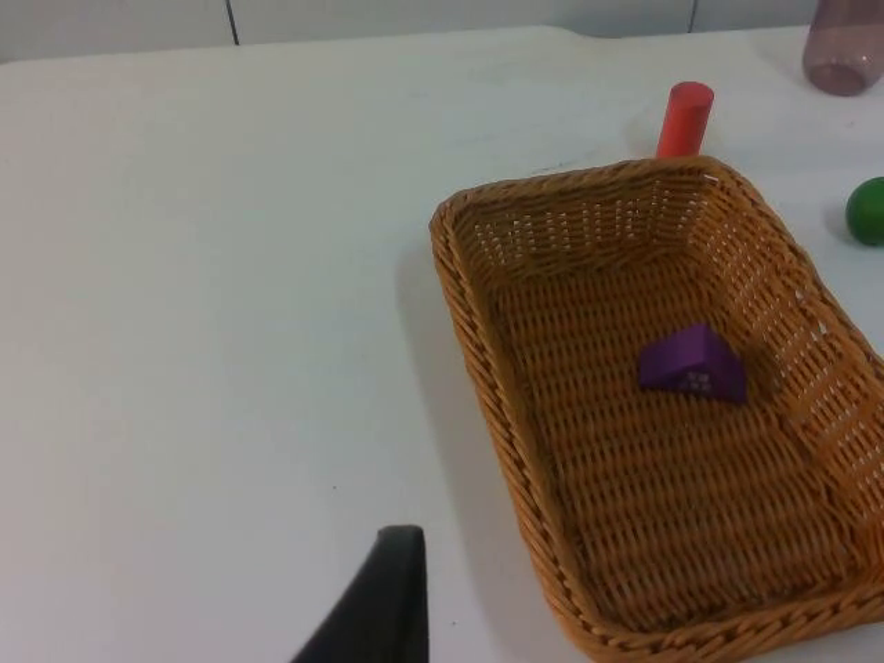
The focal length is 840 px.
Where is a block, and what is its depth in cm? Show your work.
Pixel: (691, 363)
Endpoints: (641, 351), (742, 366)
Apparent size = sqrt((742 - 641)^2 + (366 - 351)^2) = 102 px
Physical size ≈ 5.8 cm
Distance = focal length * physical size / apparent size = 840 * 5.8 / 102 = 47.8 cm
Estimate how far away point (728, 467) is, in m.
0.461
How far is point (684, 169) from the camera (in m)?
0.537
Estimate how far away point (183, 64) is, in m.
0.742
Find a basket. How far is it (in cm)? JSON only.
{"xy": [462, 299], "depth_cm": 47.1}
